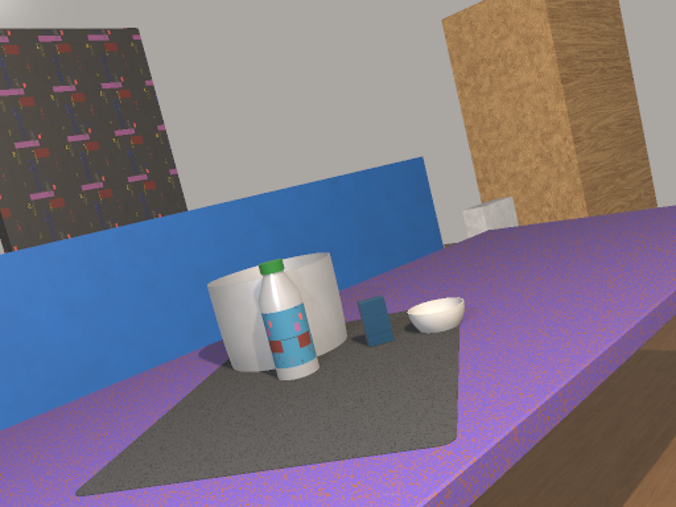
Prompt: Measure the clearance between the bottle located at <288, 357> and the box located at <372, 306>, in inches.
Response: 3 inches

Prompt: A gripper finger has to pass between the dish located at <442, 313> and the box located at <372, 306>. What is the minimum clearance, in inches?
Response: 1 inch

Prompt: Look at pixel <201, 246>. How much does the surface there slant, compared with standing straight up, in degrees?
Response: 0°

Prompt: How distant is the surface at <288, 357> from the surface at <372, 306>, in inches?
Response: 5 inches

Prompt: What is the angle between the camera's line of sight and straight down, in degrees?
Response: 84°

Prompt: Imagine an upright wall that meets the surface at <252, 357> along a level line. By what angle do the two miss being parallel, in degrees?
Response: 4°

